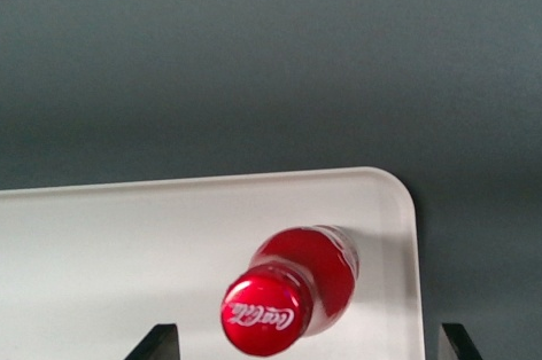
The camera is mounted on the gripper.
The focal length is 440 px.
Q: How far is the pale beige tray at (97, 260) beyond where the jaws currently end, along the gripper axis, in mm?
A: 171 millimetres
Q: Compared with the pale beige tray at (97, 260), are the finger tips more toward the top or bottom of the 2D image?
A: Bottom
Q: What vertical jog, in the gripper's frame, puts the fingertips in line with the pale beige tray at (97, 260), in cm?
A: Down 2.9 centimetres
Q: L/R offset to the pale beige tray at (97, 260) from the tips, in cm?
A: Left 16.7 centimetres
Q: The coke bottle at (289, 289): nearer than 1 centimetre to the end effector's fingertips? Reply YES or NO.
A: NO
